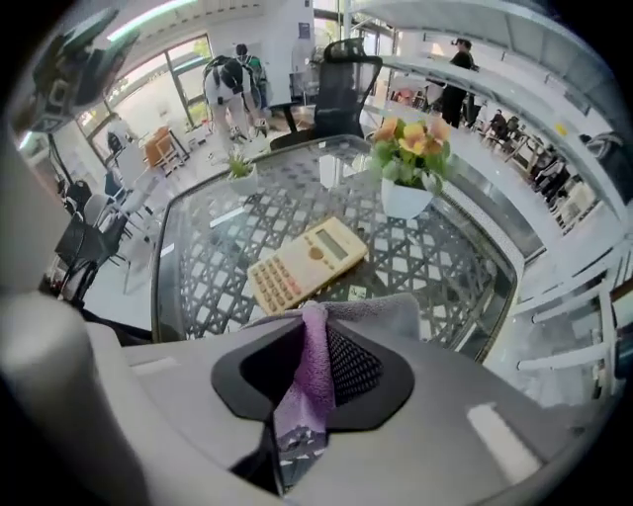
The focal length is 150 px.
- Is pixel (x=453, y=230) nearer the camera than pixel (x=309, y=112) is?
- Yep.
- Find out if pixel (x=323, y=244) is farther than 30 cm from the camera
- Nope.
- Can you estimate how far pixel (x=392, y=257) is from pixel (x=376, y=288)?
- Around 5.8 cm.
